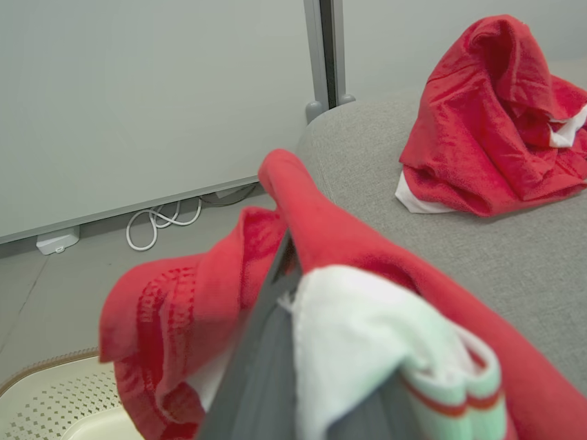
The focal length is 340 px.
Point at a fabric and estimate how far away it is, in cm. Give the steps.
Location: (511, 135)
Edge pixels: (429, 77), (548, 202)
Span in pixels = sqrt((548 - 429)^2 + (202 - 77)^2) = 173 px
Real span: about 14.0 cm
Distance = focal length * real span / span in pixels = 340 * 14.0 / 173 = 27.5 cm
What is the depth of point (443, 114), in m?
0.261
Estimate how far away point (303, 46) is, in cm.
68.6
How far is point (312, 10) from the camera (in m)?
0.645
